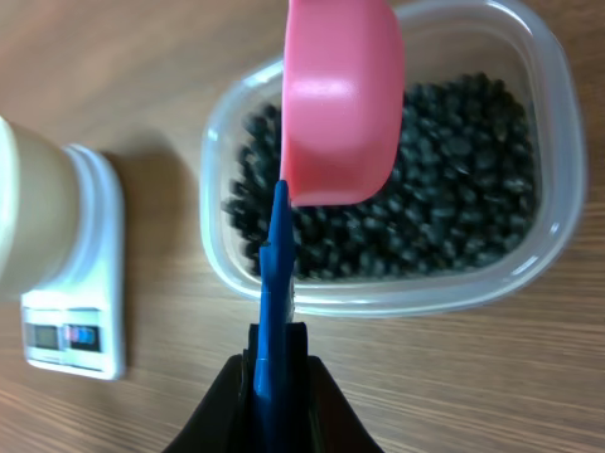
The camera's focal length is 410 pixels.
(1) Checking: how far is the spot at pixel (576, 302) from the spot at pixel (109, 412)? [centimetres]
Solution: 36.7
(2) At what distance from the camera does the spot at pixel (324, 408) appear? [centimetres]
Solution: 6.8
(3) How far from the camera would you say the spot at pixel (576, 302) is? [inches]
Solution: 7.3
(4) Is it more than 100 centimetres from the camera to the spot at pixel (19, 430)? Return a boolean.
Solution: False
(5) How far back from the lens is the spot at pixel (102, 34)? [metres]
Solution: 0.426
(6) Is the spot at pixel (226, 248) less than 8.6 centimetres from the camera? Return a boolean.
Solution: False
